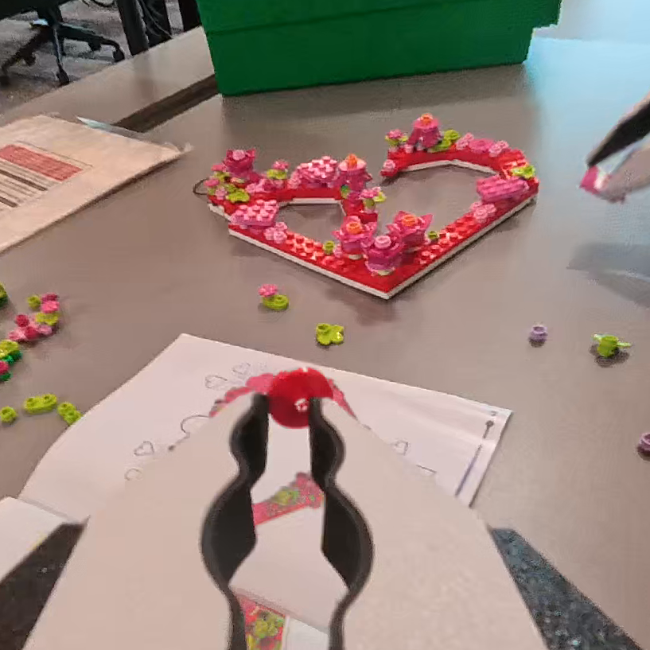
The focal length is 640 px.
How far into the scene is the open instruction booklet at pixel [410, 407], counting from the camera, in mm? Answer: 279 mm
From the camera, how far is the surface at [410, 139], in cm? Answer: 46.6 cm
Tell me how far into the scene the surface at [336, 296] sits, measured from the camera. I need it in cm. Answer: 35.6 cm
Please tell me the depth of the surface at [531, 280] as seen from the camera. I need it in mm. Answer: 351 mm
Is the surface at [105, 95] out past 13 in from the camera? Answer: Yes
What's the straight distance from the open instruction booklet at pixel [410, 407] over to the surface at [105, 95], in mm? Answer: 534 mm
